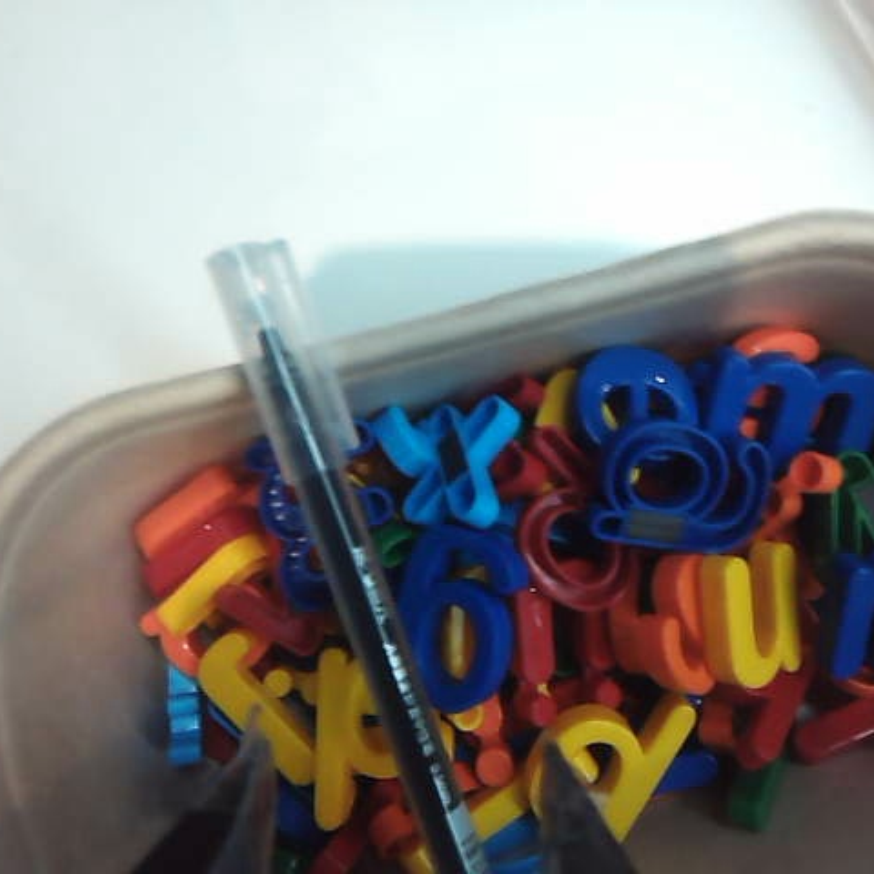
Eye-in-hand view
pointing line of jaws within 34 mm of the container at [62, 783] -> no
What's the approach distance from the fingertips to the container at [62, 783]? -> approx. 1.1 in
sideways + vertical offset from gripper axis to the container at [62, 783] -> left by 2.5 in, down by 1.8 in
